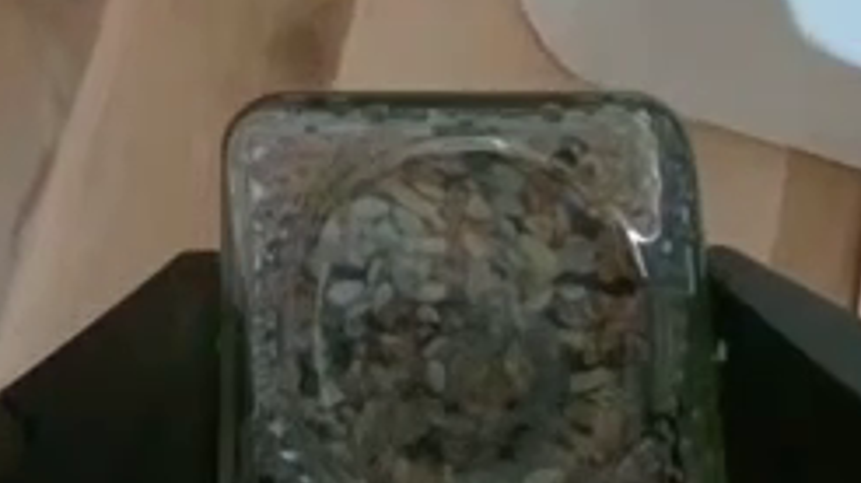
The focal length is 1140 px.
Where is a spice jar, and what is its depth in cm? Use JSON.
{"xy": [474, 355], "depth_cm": 9.3}
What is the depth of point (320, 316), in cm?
9.4
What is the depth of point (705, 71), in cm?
18.4
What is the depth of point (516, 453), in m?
0.091
